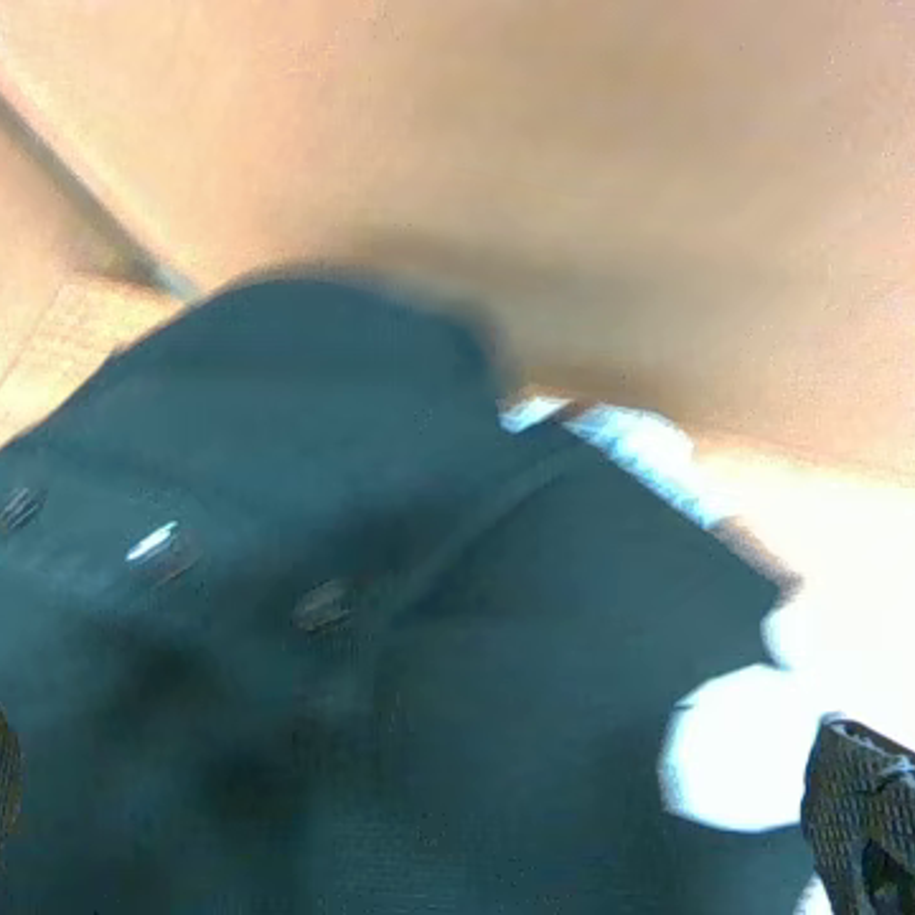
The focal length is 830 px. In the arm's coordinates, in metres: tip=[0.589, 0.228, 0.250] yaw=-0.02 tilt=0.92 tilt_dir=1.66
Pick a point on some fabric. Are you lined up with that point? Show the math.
Fabric: at (339, 697)
Where the gripper would land if it went straight down: (456, 792)
Error right in the picture ~ -0.021 m
Error up in the picture ~ 0.017 m
Picture right, in the arm's axes = (cos(yaw), sin(yaw)) = (cos(-0.02), sin(-0.02)) = (1.000, -0.020)
Picture up, in the arm's axes = (-sin(yaw), cos(yaw)) = (0.020, 1.000)
Move = error right * picture right + error up * picture up = -0.021 * (1.000, -0.020) + 0.017 * (0.020, 1.000) = (-0.021, 0.017) m
New position = tip + move = (0.589, 0.228) + (-0.021, 0.017) = (0.568, 0.245) m
Length of the move = sqrt((-0.021)**2 + 0.017**2) = 0.027 m
Lined up (within 0.02 m)? 0.027 >= 0.02, so no
